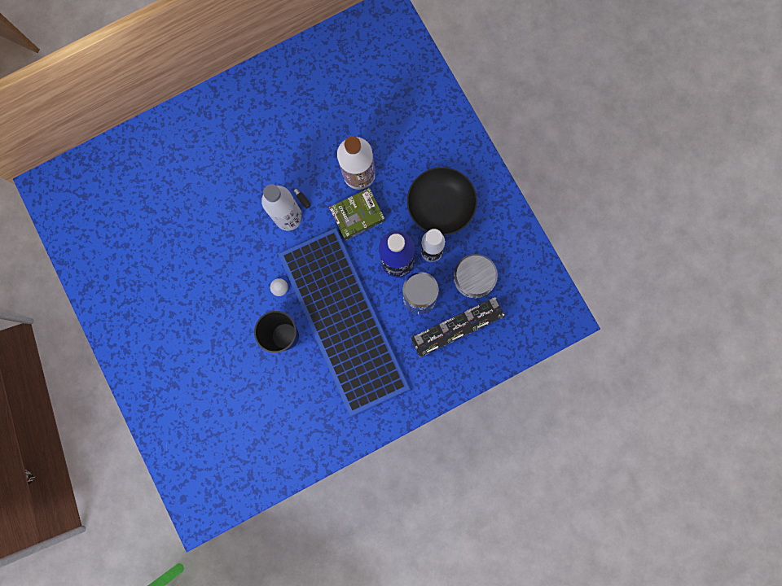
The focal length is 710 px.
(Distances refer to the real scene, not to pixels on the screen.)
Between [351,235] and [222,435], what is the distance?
1.547 feet

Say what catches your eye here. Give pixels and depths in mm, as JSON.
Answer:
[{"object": "box", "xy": [457, 326], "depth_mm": 1363}, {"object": "cup", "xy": [275, 332], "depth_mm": 1412}]

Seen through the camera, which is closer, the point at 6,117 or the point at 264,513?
the point at 6,117

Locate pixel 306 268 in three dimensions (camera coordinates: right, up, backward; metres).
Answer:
(-0.169, 0.050, -1.416)

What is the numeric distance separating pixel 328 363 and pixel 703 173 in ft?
4.633

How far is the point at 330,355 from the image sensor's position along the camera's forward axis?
139.0 cm

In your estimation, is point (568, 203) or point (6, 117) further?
point (568, 203)

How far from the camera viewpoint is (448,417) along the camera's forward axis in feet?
6.797

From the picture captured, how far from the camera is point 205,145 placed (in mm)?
1476

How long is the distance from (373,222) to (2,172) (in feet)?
2.506

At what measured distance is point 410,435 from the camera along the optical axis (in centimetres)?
206.8

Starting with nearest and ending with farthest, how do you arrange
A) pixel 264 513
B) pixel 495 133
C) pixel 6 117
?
pixel 6 117, pixel 264 513, pixel 495 133

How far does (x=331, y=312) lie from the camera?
140.2 cm

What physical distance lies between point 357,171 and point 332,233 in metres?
0.153

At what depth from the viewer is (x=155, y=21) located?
1244mm

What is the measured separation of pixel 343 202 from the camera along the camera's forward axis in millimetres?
1422

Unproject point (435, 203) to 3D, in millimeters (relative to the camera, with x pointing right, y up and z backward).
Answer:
(91, 182, -1440)

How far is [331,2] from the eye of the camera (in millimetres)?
1459
